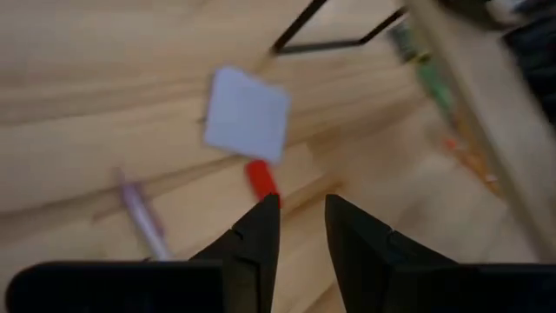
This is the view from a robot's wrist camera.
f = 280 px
(1) Of the two, pixel 325,194 and pixel 195,183, which is closest to the camera?
Solution: Pixel 195,183.
(2) Quick check: how far is pixel 281,275 from pixel 541,214? No need to be exact.
Solution: 21 cm.
(3) Work out whether pixel 299,238 or pixel 178,163 is the more distant one.
Solution: Pixel 299,238.
(4) Say whether pixel 281,275 is located less than 60 cm from the camera that shot this.
Solution: Yes.
(5) What's the distance to pixel 49,255 from the camera position? No need to be exact.
Solution: 16 cm.
(6) Camera distance of pixel 541,214? No need to be exact.
Solution: 22 cm.
